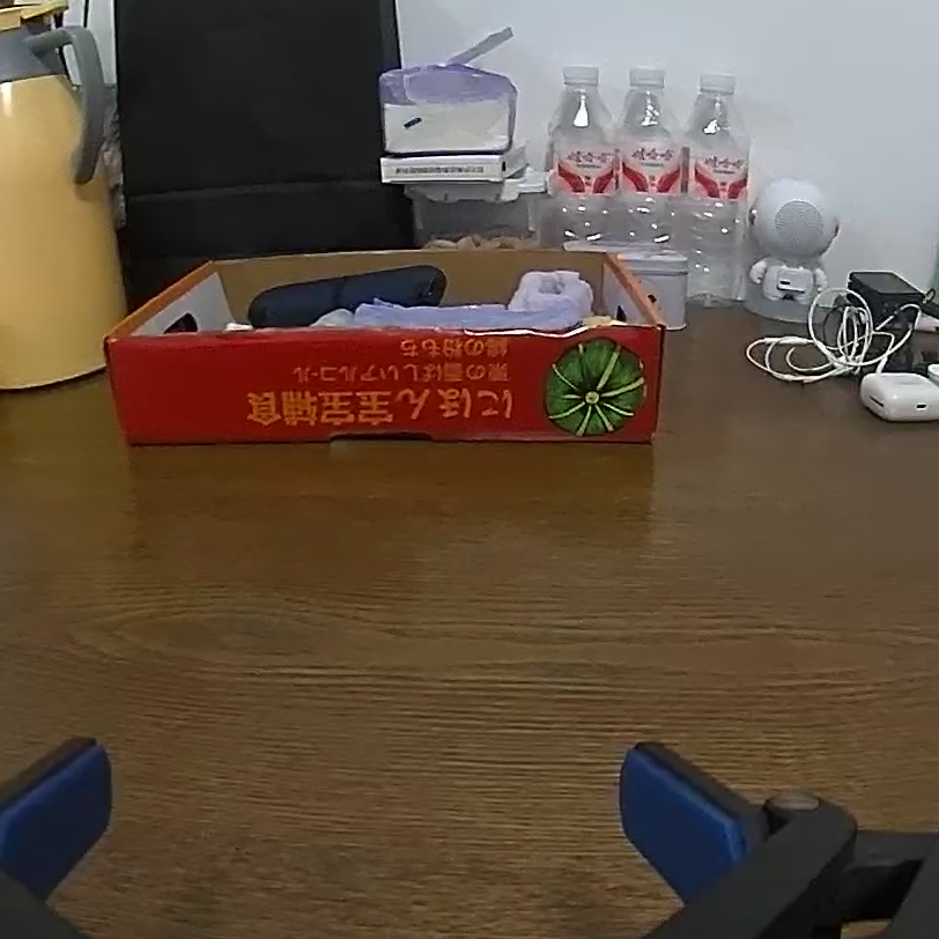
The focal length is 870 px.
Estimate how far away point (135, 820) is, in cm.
26.1
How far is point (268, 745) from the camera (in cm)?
29.0
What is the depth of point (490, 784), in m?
0.27
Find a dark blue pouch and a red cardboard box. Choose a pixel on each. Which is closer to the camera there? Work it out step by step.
Dark blue pouch: pixel (347, 289), depth ≈ 58.2 cm
Red cardboard box: pixel (390, 397), depth ≈ 48.2 cm
Comparison: 48.2 < 58.2
Closer: red cardboard box
